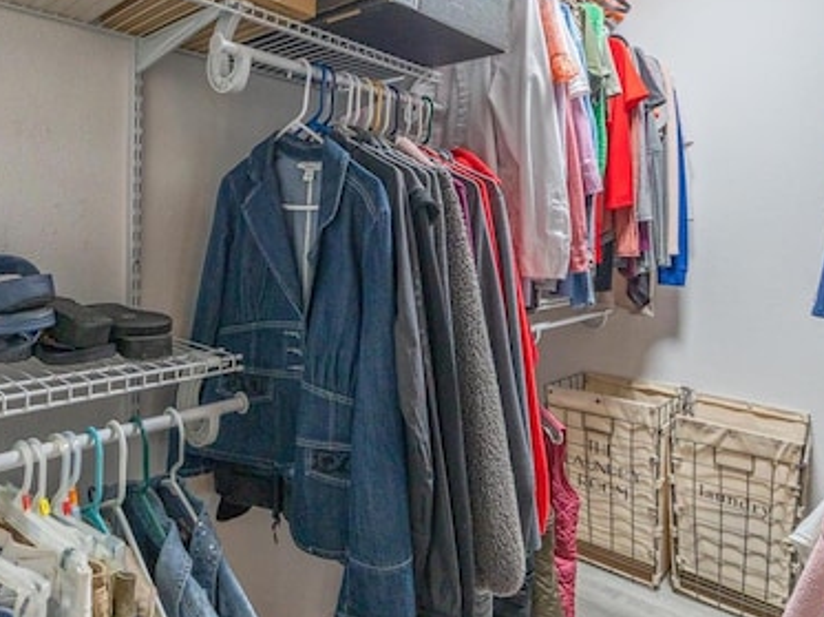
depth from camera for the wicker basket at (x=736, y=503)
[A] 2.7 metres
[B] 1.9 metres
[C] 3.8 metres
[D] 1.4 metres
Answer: B
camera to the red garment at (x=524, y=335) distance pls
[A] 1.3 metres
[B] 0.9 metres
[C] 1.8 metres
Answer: A
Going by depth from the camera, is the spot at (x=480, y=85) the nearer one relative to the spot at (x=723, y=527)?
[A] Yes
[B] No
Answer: A
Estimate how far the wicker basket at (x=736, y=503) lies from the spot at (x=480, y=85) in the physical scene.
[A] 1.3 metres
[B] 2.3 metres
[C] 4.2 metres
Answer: A
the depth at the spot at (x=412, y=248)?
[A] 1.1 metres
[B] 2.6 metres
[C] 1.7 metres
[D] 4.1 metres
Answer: A
